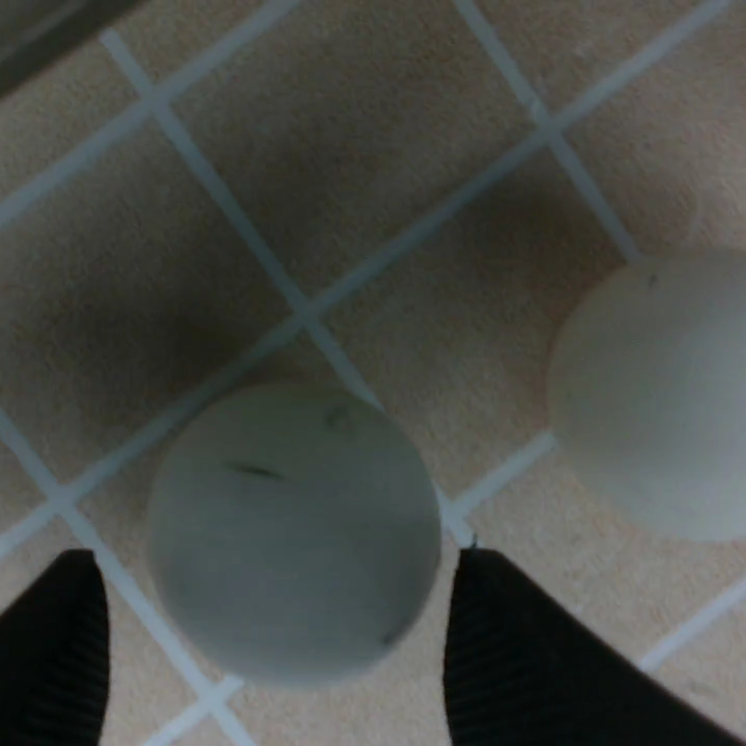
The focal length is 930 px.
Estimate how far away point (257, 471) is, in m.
0.113
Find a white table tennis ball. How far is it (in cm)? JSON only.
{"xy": [292, 514], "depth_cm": 11.1}
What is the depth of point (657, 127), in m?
0.150
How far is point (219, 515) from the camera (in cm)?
11.3
